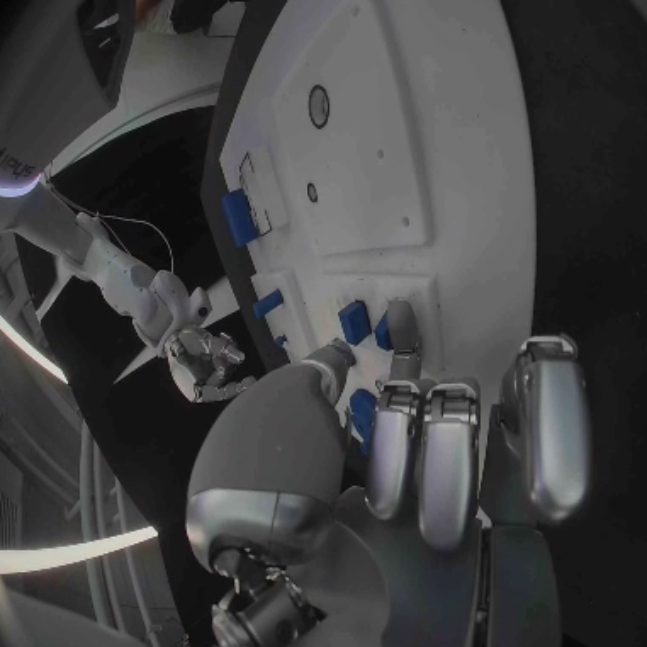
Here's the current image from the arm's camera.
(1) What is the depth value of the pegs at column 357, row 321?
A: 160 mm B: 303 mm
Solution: A: 160 mm
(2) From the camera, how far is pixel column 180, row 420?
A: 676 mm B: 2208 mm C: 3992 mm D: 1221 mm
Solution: D: 1221 mm
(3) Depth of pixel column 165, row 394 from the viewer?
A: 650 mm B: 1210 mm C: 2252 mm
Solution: B: 1210 mm
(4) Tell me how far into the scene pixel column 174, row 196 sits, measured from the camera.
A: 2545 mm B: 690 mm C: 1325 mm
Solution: C: 1325 mm
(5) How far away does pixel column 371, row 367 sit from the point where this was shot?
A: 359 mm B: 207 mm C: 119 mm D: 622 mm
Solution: B: 207 mm
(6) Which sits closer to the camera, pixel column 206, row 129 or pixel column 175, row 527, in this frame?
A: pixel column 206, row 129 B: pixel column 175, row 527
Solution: B: pixel column 175, row 527
